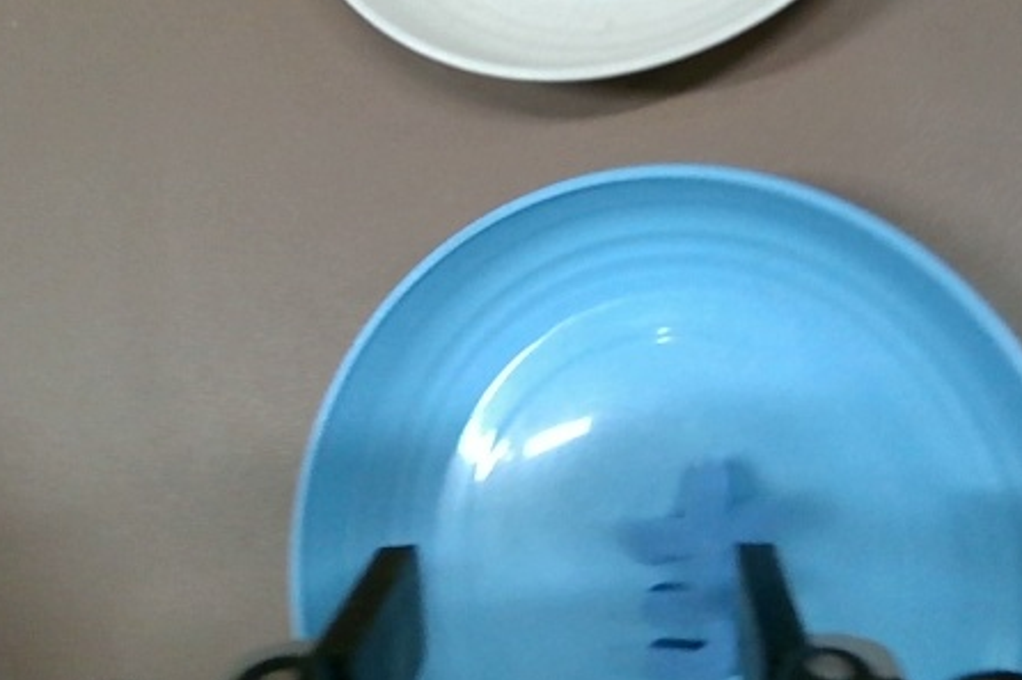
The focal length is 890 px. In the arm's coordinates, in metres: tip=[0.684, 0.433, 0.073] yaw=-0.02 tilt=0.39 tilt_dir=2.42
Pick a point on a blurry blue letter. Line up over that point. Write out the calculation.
Blurry blue letter: pixel (688, 555)
Going straight down, the gripper lands at: (672, 521)
Error right in the picture: about 0.004 m
Error up in the picture: about -0.008 m
Picture right, in the arm's axes = (cos(yaw), sin(yaw)) = (cos(-0.02), sin(-0.02)) = (1.000, -0.020)
Picture up, in the arm's axes = (-sin(yaw), cos(yaw)) = (0.020, 1.000)
Move = error right * picture right + error up * picture up = 0.004 * (1.000, -0.020) + (-0.008) * (0.020, 1.000) = (0.004, -0.008) m
Target = tip + move = (0.684, 0.433) + (0.004, -0.008) = (0.688, 0.425) m
Distance to move = sqrt(0.004^2 + (-0.008)^2) = 0.009 m
Lined up to begin with (within 0.02 m)? 0.009 < 0.02, so yes
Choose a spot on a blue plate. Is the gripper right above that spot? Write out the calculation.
Blue plate: pixel (399, 392)
Going straight down, the gripper lands at: (672, 521)
Error right in the picture: about -0.073 m
Error up in the picture: about 0.034 m
Picture right, in the arm's axes = (cos(yaw), sin(yaw)) = (cos(-0.02), sin(-0.02)) = (1.000, -0.020)
Picture up, in the arm's axes = (-sin(yaw), cos(yaw)) = (0.020, 1.000)
Move = error right * picture right + error up * picture up = -0.073 * (1.000, -0.020) + 0.034 * (0.020, 1.000) = (-0.072, 0.035) m
Target = tip + move = (0.684, 0.433) + (-0.072, 0.035) = (0.612, 0.468) m
Distance to move = sqrt((-0.072)^2 + 0.035^2) = 0.080 m
Lined up (within 0.02 m)? 0.080 >= 0.02, so no
